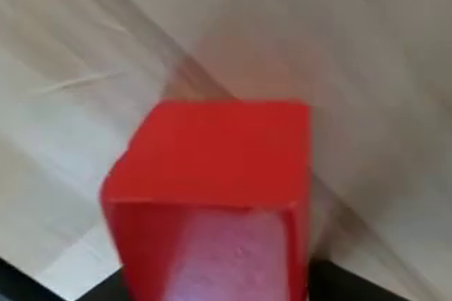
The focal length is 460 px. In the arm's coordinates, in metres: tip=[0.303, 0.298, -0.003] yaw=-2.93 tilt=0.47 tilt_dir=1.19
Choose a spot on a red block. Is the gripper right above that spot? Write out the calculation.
Red block: pixel (219, 253)
Going straight down, the gripper lands at: (239, 277)
Offset right in the picture ≈ -0.001 m
Offset up in the picture ≈ 0.033 m
Picture right, in the arm's axes = (cos(yaw), sin(yaw)) = (cos(-2.93), sin(-2.93)) = (-0.978, -0.210)
Picture up, in the arm's axes = (-sin(yaw), cos(yaw)) = (0.210, -0.978)
Move = offset right * picture right + offset up * picture up = -0.001 * (-0.978, -0.210) + 0.033 * (0.210, -0.978) = (0.008, -0.032) m
Goal = tip + move = (0.303, 0.298) + (0.008, -0.032) = (0.311, 0.266) m
Distance to move = sqrt(0.008^2 + (-0.032)^2) = 0.033 m
Lined up (within 0.02 m)? 0.033 >= 0.02, so no
